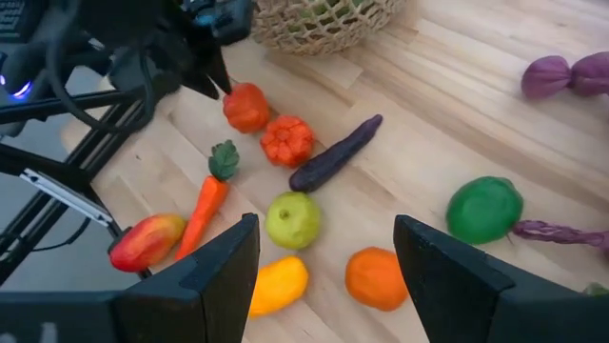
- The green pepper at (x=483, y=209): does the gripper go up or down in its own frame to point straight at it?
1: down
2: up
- 1
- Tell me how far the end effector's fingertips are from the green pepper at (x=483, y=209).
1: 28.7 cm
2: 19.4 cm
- 1
